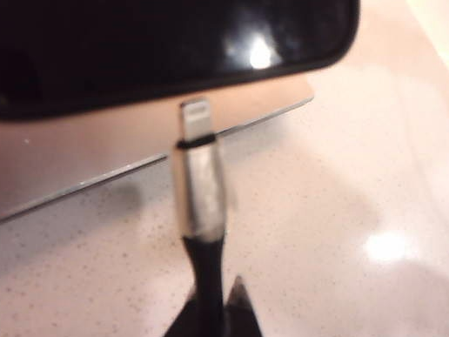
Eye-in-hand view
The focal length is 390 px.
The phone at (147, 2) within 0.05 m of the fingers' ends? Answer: Nope.
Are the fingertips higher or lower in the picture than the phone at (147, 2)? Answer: Lower.
